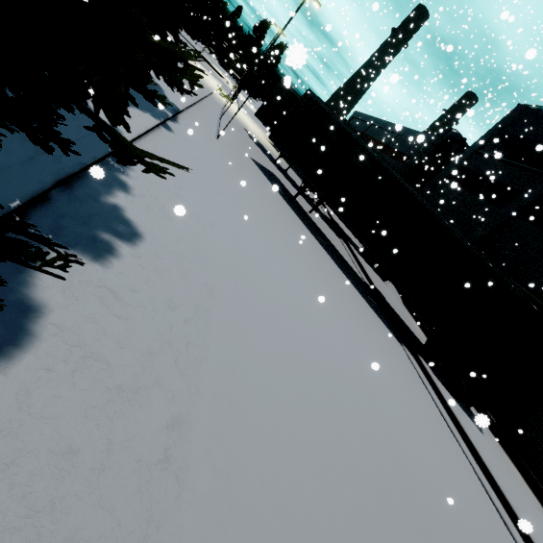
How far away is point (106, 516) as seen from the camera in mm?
1909

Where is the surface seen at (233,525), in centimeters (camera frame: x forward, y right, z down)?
(255, -33, 218)

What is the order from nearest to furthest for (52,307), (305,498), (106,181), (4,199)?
1. (52,307)
2. (4,199)
3. (305,498)
4. (106,181)

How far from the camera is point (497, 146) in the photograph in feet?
78.3

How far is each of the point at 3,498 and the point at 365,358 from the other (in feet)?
24.3

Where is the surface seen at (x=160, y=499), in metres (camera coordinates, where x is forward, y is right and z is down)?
(2.24, -0.83, 1.72)

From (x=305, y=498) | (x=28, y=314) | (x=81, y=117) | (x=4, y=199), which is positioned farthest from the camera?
(x=81, y=117)

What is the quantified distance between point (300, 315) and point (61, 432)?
16.9ft

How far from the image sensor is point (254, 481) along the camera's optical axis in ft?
9.85

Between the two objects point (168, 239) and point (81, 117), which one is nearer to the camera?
point (168, 239)

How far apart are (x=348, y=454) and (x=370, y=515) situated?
2.48 ft

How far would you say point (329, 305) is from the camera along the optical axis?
8.74 metres

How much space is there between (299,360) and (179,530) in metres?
3.35

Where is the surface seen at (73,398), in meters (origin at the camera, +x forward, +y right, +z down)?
(2.25, -1.49, 0.96)

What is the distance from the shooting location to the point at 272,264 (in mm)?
7681

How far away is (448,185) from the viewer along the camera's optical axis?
25202 mm

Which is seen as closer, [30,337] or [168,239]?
[30,337]

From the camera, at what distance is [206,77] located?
85.3 ft

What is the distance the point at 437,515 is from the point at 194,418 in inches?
195

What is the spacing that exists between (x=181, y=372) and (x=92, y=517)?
1442mm

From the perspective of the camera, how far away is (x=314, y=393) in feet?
16.2

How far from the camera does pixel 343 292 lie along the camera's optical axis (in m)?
11.0

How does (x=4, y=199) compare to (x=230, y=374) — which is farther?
(x=230, y=374)
